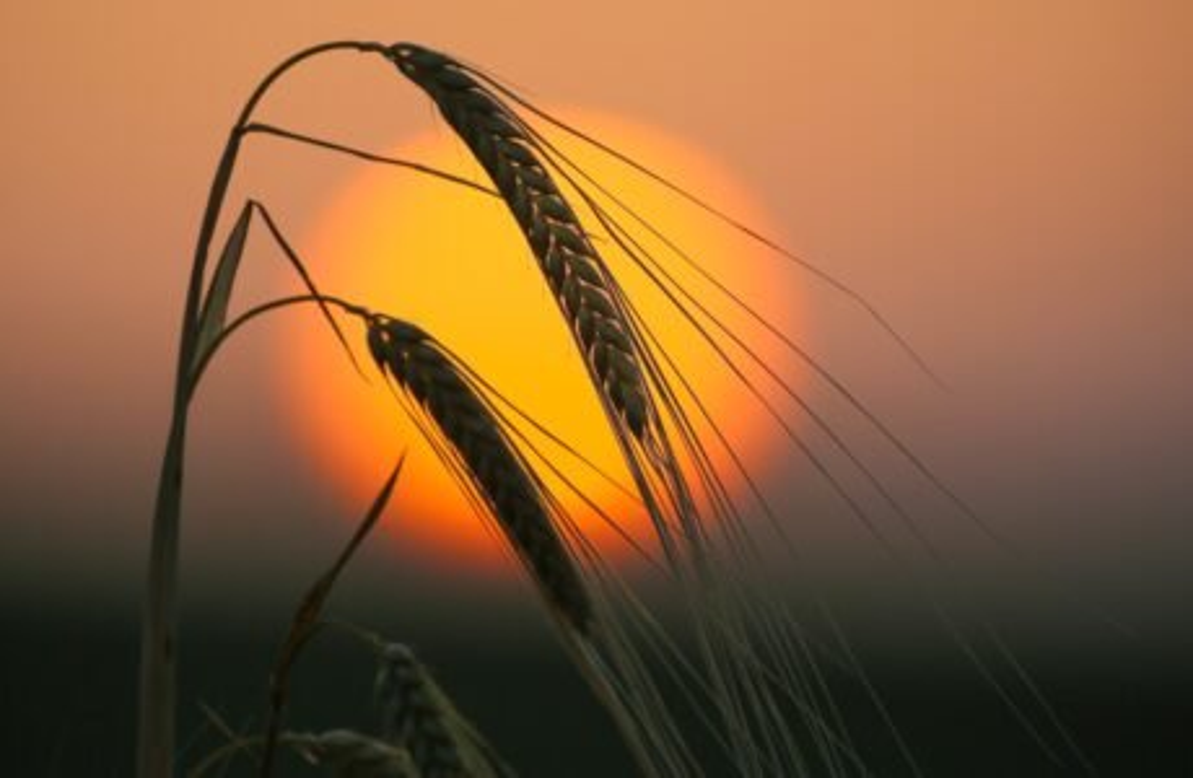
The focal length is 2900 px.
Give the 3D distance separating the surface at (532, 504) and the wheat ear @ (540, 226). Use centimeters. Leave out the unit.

5.3

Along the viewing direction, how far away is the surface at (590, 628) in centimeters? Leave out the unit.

53.4

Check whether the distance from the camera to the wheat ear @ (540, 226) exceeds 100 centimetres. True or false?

false

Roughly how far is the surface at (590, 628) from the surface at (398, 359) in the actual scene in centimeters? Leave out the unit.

7.2

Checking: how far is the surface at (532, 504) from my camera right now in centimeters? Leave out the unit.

55.2

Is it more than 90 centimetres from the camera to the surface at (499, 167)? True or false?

false

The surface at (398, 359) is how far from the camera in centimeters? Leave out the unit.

56.9

